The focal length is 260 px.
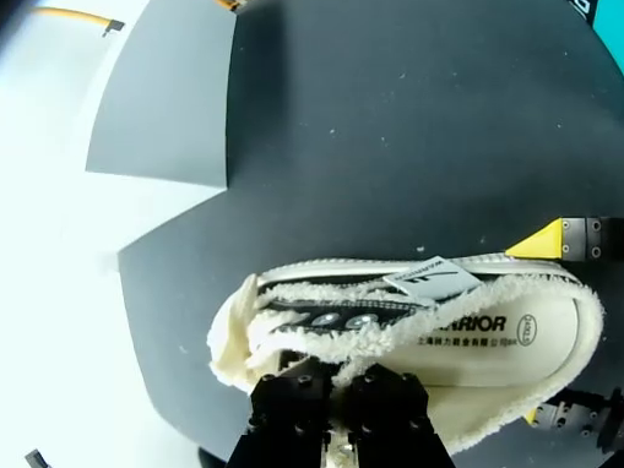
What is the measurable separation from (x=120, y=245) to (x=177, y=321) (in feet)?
0.673

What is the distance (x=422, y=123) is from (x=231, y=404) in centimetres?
33.9

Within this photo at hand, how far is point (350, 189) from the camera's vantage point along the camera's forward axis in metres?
0.179

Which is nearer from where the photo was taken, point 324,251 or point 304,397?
point 304,397

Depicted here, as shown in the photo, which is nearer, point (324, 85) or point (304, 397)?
point (304, 397)

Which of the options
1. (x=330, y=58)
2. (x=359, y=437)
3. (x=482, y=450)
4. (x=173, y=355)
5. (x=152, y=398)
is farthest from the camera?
(x=152, y=398)

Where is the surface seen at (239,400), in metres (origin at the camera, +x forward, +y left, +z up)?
(0.239, 0.086, -0.182)

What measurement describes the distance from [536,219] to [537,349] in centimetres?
7.9

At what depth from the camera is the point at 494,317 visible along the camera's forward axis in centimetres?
10.9

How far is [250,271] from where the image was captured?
0.736 feet

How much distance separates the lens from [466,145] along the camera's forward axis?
0.455 feet

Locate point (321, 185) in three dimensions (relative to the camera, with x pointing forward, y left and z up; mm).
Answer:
(191, -7, 36)

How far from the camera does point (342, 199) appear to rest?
0.597 feet

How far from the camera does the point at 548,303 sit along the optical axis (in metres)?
0.089

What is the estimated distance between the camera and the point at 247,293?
14.7cm

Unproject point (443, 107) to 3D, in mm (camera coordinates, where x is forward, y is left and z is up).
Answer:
(146, -86, 89)

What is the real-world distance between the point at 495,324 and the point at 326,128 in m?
0.177

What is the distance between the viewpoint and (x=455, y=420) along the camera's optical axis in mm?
81

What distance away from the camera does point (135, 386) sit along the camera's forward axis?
3.195 feet

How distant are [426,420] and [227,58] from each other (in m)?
0.367

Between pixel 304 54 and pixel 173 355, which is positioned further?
pixel 173 355

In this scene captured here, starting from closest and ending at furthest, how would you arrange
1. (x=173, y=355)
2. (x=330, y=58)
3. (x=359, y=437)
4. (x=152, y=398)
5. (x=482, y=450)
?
(x=359, y=437) → (x=482, y=450) → (x=330, y=58) → (x=173, y=355) → (x=152, y=398)

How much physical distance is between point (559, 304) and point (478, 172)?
9.4cm
